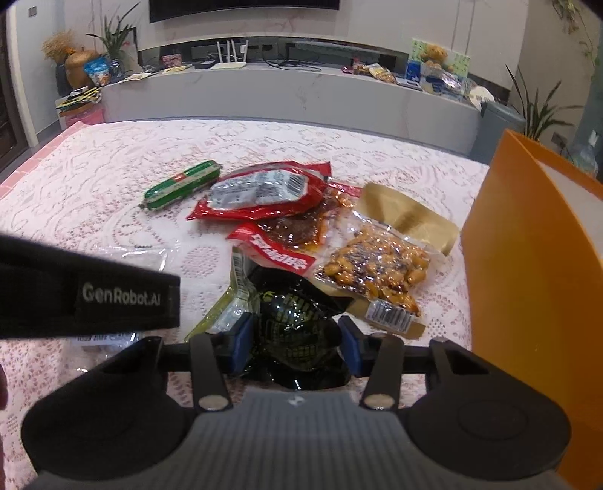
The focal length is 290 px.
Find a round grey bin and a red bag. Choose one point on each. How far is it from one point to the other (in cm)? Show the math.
Round grey bin: at (499, 118), depth ≈ 102.2 cm
Red bag: at (260, 191), depth ≈ 21.4 cm
Gap in the image plane ≈ 119.7 cm
Depth gap = 102.2 - 21.4 = 80.8 cm
Total distance = √(gap in the image plane² + depth gap²) = √(119.7² + 80.8²) = 144.4 cm
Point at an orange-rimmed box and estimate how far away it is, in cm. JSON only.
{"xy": [532, 230], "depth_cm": 12.5}
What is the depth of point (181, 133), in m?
0.376
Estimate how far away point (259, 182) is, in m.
0.214
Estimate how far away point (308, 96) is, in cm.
137.4
